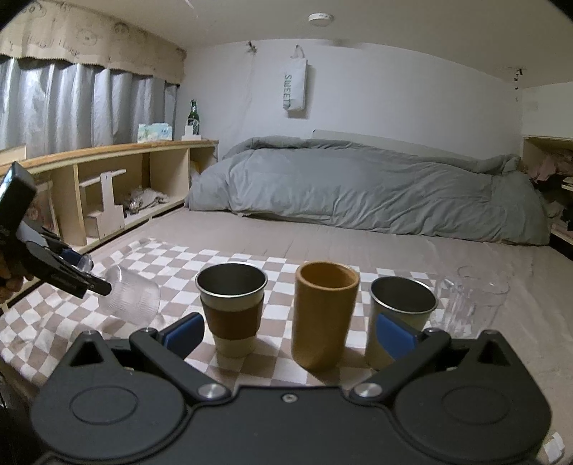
[INFO] viewer distance to the point at (308, 138): 55.8 inches
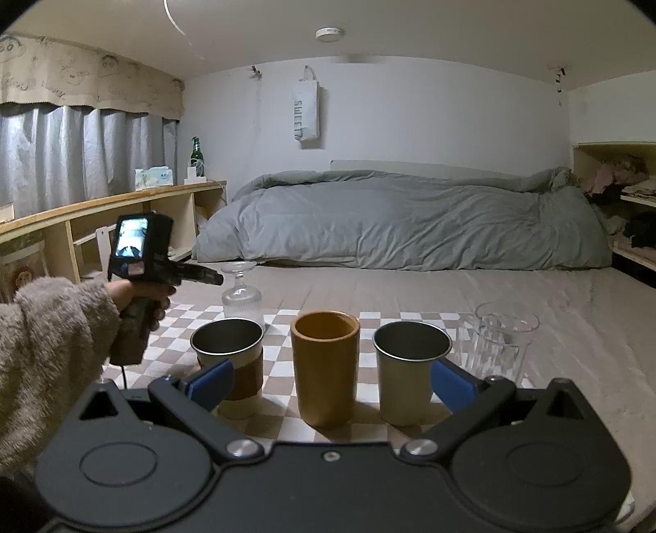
[INFO] viewer distance to the point at (419, 98): 50.7 inches
